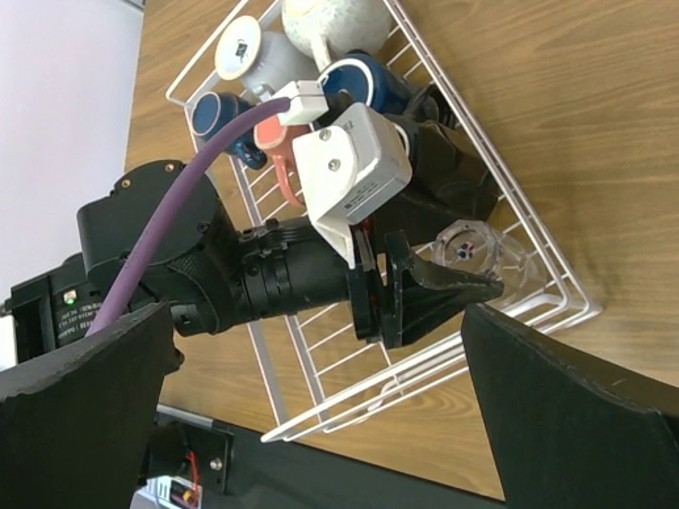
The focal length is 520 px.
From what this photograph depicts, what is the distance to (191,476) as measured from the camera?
0.640m

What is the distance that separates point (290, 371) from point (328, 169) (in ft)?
1.284

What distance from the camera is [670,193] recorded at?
0.377 metres

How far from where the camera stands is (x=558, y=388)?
0.099 m

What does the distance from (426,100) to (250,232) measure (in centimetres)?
18.4

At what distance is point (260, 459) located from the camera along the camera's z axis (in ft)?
1.937

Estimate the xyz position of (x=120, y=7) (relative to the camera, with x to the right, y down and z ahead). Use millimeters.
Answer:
(-407, -463, 925)

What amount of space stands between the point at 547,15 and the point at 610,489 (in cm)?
46.3

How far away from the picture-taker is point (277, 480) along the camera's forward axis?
57.1cm

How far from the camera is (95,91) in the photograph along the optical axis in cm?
88.6

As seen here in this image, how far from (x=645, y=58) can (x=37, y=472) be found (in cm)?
46.7

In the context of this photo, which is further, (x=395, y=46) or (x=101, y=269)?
(x=395, y=46)

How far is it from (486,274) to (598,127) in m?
0.166

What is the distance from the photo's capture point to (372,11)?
17.88 inches

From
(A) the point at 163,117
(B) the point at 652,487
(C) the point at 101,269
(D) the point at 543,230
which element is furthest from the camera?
(A) the point at 163,117

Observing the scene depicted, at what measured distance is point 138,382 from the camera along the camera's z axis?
4.73 inches

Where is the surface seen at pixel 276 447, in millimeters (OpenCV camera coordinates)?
(-68, 216, 578)

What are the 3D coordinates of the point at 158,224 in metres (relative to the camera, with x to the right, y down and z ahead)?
(-0.072, -0.012, 0.204)

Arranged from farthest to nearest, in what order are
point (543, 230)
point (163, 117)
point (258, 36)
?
point (163, 117)
point (258, 36)
point (543, 230)

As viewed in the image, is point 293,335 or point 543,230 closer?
point 543,230

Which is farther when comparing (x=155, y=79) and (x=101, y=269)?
(x=155, y=79)

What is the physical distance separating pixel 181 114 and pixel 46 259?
12.82 inches

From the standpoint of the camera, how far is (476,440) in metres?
0.444
